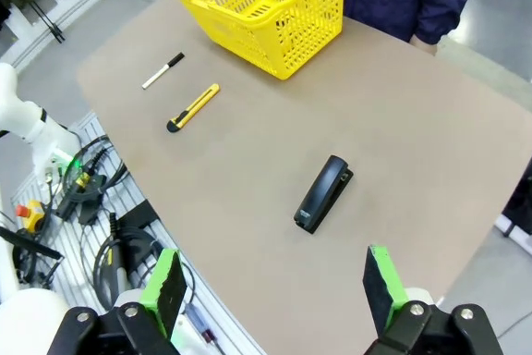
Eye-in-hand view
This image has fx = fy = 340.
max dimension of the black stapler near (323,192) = 11.7 cm.
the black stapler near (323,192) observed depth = 48.1 cm.
